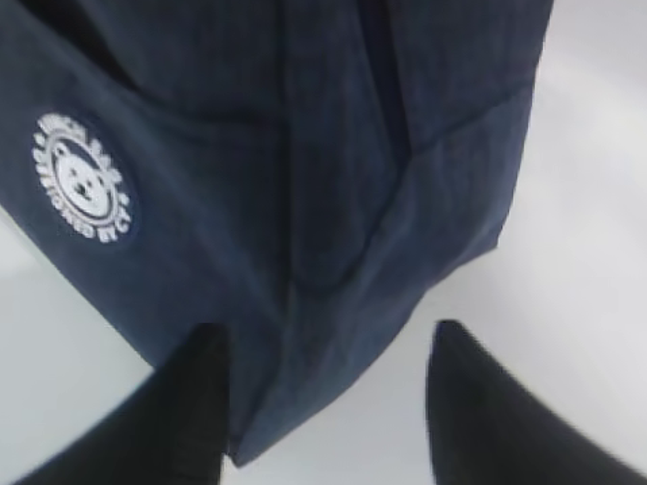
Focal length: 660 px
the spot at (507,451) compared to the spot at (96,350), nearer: The spot at (507,451)
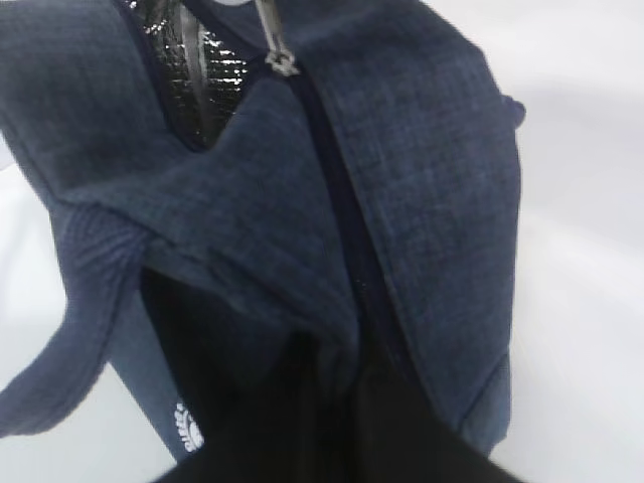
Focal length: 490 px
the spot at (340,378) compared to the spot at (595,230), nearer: The spot at (340,378)
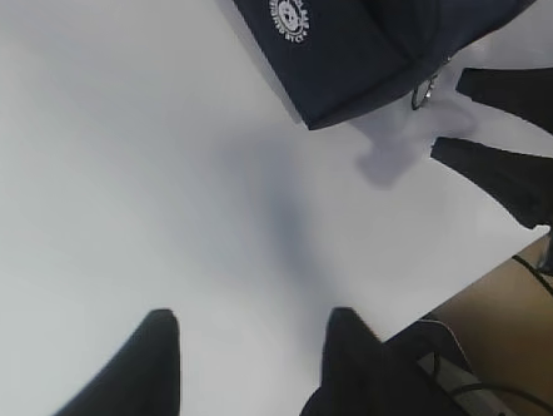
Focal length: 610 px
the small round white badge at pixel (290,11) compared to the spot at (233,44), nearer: The small round white badge at pixel (290,11)
